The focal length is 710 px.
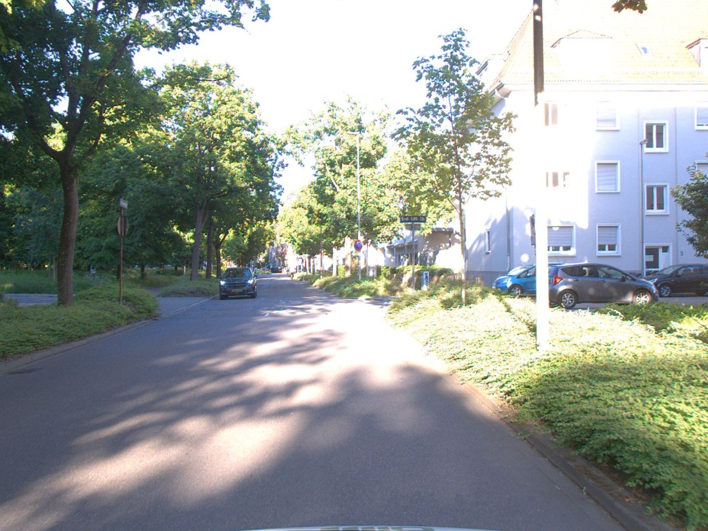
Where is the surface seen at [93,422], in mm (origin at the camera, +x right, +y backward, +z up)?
(-2603, -7084, -1492)

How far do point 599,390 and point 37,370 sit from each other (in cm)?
911

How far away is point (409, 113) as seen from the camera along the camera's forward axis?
15588 mm

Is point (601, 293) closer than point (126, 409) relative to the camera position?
No

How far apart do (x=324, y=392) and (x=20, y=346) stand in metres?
6.69

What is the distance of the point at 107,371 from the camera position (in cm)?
1094

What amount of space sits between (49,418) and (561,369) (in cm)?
529

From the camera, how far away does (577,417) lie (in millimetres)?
5966

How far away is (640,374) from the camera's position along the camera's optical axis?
5796 millimetres

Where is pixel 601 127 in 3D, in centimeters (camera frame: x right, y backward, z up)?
(1274, -3705, 677)

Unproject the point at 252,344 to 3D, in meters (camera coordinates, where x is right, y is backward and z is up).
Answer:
(-2.02, -14.20, -1.49)

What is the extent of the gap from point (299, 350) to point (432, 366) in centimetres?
288

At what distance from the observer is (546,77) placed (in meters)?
8.72

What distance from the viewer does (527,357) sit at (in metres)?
7.33

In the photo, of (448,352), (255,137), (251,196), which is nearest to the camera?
(448,352)

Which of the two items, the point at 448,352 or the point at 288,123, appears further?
the point at 288,123

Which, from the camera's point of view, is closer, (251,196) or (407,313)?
(407,313)

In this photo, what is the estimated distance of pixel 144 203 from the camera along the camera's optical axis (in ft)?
152

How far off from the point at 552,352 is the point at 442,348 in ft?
14.3

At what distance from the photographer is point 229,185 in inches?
1706

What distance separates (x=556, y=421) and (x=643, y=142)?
1272 inches

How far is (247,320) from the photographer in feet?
67.0

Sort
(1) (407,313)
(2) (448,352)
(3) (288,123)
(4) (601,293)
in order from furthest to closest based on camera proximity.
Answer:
(3) (288,123) > (4) (601,293) > (1) (407,313) > (2) (448,352)
